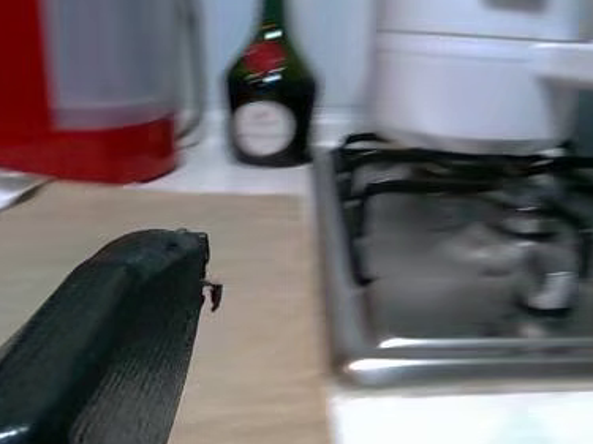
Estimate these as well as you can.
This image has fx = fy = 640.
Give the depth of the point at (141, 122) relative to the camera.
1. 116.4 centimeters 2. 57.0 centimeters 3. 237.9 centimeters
2

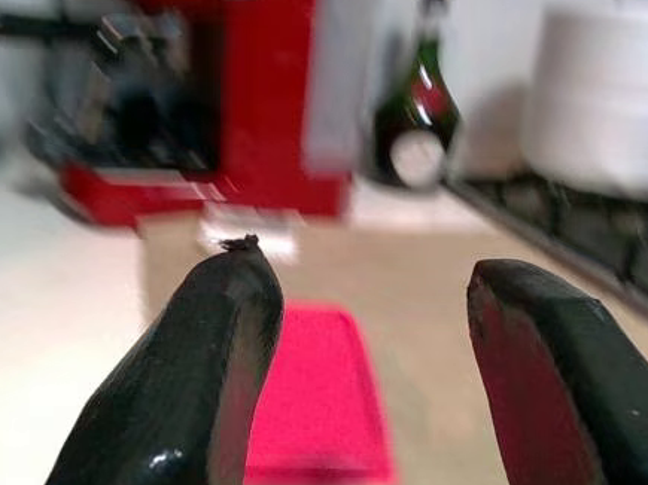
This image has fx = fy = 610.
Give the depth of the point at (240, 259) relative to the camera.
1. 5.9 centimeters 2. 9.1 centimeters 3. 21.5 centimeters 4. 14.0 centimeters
2

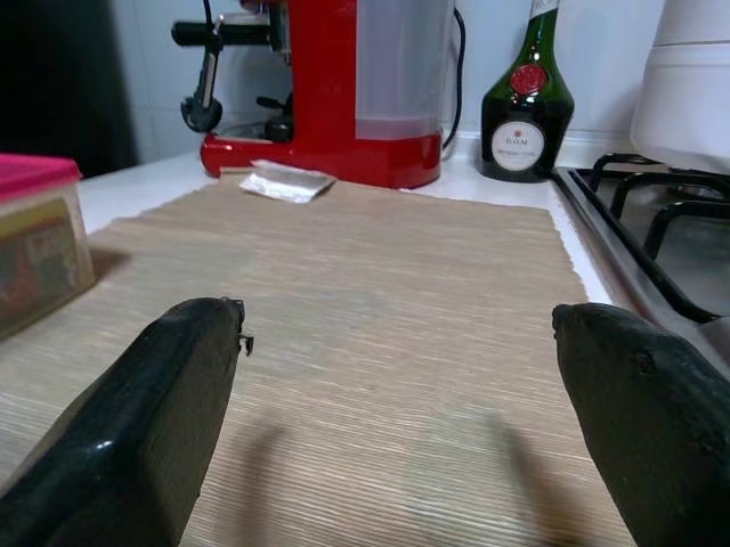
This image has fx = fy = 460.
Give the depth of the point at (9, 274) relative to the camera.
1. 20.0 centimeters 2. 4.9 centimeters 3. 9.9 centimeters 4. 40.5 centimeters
1

